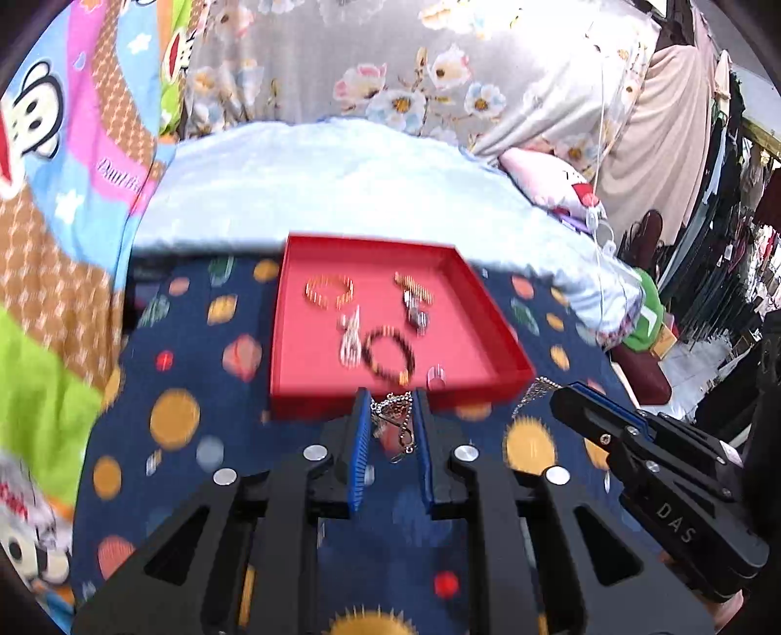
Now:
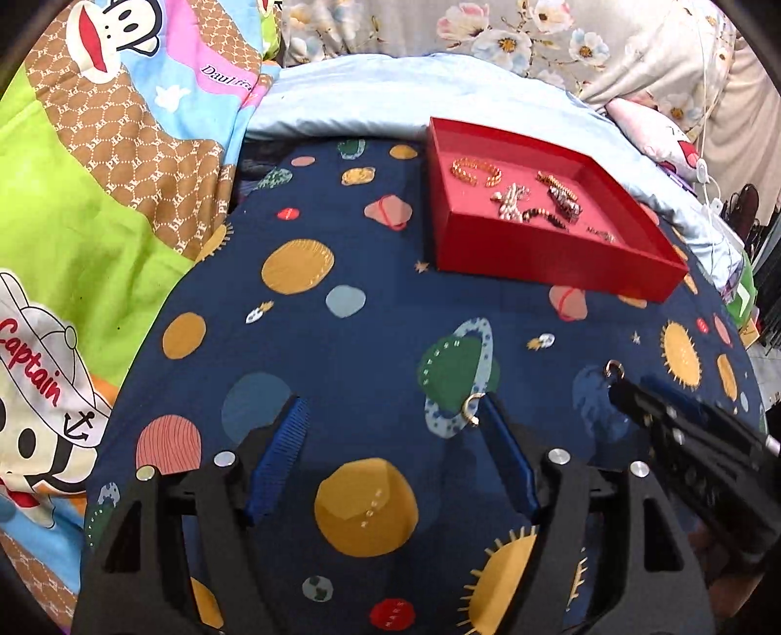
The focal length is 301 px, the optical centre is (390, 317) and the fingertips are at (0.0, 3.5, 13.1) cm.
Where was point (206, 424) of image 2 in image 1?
[137, 543]
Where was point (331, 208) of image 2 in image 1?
[197, 353]
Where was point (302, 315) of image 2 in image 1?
[180, 470]
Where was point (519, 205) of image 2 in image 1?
[362, 329]
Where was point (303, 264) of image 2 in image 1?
[178, 416]
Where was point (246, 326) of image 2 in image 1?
[146, 476]
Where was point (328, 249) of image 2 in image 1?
[195, 400]
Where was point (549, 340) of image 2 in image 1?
[370, 476]
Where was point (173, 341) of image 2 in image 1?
[100, 480]
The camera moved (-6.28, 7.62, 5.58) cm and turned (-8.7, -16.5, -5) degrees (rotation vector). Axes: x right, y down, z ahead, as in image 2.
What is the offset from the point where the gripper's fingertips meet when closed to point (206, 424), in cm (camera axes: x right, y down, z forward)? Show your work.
In image 1: (137, 543)
Lens distortion: too large to triangulate
Depth ≈ 12.9 cm
Right of the camera ≈ -9.7 cm
Down from the camera ≈ 5.6 cm
Offset = (right, down, depth) − fingertips = (-9.7, 5.6, 12.9) − (0.0, 3.5, 13.1) = (-9.7, 2.1, -0.2) cm
Would closing now pinch that exact spot? no
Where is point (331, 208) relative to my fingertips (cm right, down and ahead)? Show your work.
In image 1: (197, 353)
Lens distortion: too large to triangulate
Depth ≈ 24.9 cm
Right of the camera ≈ -5.2 cm
Down from the camera ≈ -9.6 cm
Offset = (right, down, depth) − fingertips = (-5.2, -9.6, 24.9) − (0.0, 3.5, 13.1) = (-5.2, -13.1, 11.8) cm
Would closing now pinch that exact spot? no
